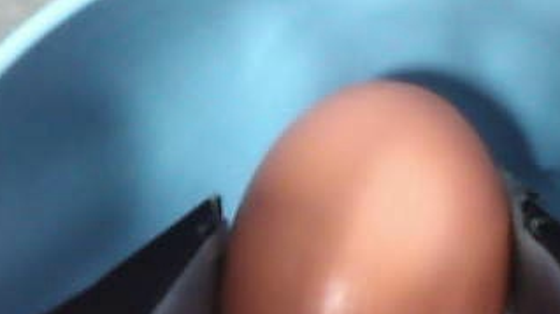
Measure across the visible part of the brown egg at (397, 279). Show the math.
Real size ≈ 3.9 cm
Opposite edges: (226, 271), (506, 285)
Apparent size = sqrt((506 - 226)^2 + (285 - 271)^2) = 280 px
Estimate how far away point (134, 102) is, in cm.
12.5
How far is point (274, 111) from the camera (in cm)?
13.6
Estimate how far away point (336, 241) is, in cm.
10.0
